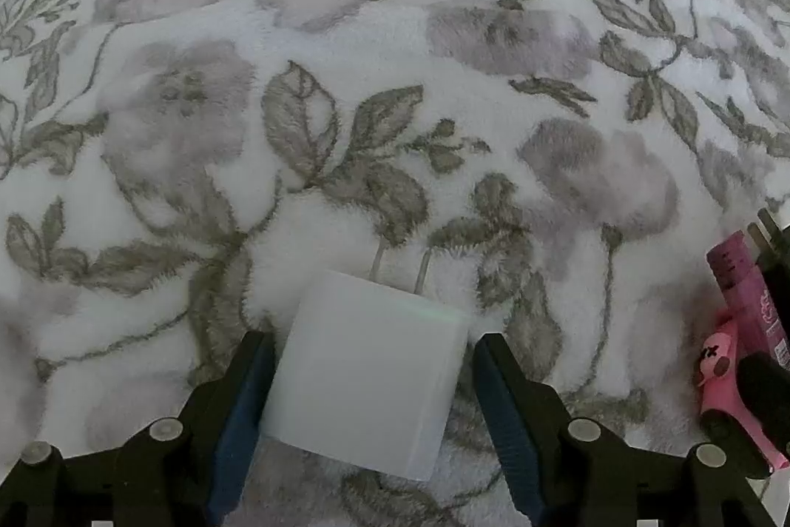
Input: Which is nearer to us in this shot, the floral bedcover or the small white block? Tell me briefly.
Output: The small white block is closer.
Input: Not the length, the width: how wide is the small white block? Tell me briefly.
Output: About 4.1 cm.
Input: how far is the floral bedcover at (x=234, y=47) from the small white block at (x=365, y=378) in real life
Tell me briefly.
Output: About 13.3 cm, straight-line.
